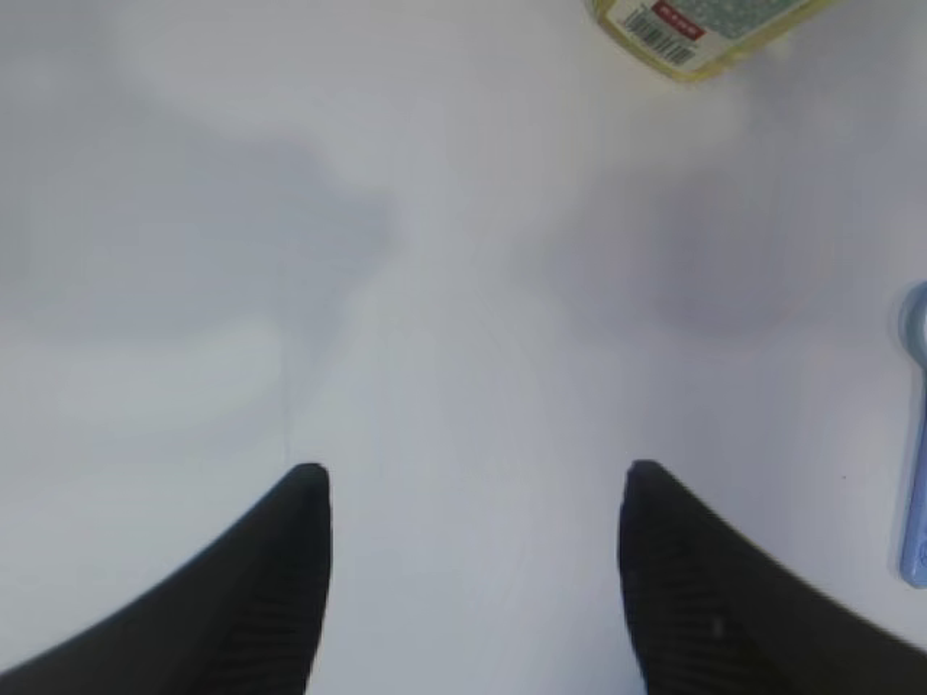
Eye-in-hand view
To point right at the bottle at pixel <690, 39>, I need to shift 72 mm right and 75 mm up.
The gripper's remaining advance to be level with the bottle at pixel <690, 39> is 156 mm.
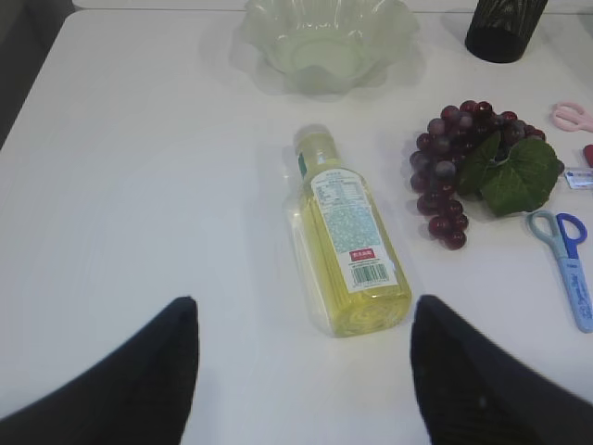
The gripper's remaining advance to be level with the bottle at pixel <363, 283> is 184 mm.
